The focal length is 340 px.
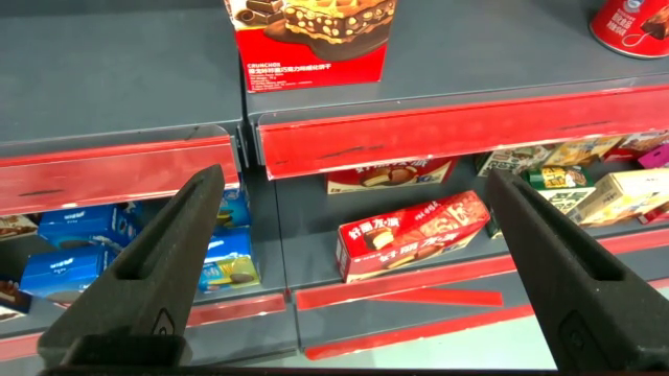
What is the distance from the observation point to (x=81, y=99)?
0.229 m

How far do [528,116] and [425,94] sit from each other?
80 millimetres

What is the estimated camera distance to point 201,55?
254 mm

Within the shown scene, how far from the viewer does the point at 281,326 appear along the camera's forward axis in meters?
0.847

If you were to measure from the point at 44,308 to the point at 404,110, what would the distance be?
585mm

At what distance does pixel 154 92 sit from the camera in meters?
0.233

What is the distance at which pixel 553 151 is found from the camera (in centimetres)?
57.8

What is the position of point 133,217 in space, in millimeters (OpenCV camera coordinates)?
(-302, 46, 514)

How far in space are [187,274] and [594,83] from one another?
29.3 cm

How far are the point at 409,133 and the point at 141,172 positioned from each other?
0.583ft

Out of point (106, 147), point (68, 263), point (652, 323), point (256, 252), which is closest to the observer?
point (652, 323)

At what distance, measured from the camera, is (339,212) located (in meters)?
0.608

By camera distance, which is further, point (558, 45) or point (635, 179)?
point (635, 179)

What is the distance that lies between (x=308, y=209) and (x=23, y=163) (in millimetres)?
433

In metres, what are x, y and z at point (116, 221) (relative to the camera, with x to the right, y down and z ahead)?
(-0.302, 0.048, 0.474)

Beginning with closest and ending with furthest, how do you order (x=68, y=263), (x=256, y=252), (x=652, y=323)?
(x=652, y=323) < (x=68, y=263) < (x=256, y=252)

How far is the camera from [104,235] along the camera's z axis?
1.498 ft

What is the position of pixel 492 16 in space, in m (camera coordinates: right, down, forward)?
(0.134, -0.143, 0.280)

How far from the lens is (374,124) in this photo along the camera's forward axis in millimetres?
227

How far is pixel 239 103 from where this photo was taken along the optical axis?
0.747 feet

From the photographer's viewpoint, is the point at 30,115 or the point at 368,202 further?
the point at 368,202

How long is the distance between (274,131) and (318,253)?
0.378m
